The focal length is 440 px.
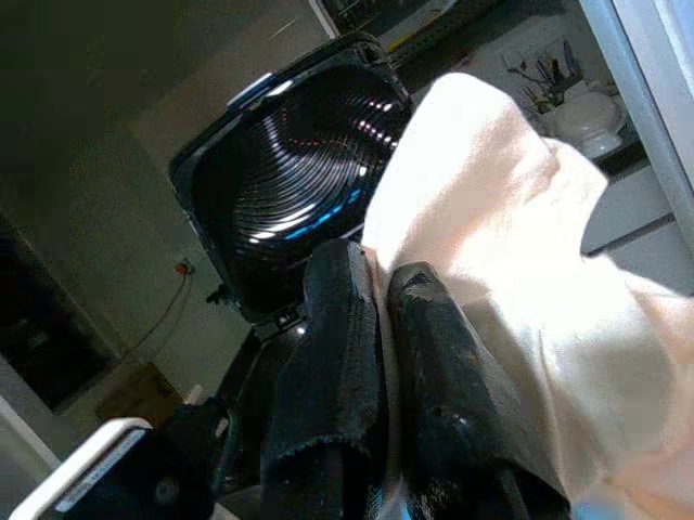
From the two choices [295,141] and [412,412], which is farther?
[295,141]

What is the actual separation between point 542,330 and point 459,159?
1.64 inches

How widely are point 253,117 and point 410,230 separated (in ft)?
2.610

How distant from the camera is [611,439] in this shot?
83mm

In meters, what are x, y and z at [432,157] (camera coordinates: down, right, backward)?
(-0.022, 0.019, -0.101)

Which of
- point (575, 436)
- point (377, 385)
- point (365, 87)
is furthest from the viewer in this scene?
point (365, 87)

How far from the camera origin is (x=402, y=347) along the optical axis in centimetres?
7.2

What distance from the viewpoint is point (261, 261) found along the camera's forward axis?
2.860 ft

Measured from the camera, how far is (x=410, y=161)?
4.08 inches

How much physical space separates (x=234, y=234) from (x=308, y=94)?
1.007 feet

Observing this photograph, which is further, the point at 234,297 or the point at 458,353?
the point at 234,297

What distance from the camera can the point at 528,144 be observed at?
10.6 cm

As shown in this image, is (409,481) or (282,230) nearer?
(409,481)

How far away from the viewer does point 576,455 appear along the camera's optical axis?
8.5 centimetres

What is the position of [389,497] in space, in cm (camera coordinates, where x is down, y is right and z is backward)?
(3.7, 0.7, -6.6)

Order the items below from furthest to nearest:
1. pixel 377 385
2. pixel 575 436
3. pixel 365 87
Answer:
pixel 365 87 → pixel 575 436 → pixel 377 385

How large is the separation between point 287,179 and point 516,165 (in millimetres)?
763

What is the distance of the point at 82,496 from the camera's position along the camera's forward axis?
5.16 inches

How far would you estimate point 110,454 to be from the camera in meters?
0.145

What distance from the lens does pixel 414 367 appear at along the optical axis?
65 mm

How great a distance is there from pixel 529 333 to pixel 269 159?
79.7cm

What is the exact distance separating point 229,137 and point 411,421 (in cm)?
85.0

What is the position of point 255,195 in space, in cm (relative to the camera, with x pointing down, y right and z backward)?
(-11.4, -17.9, -85.6)
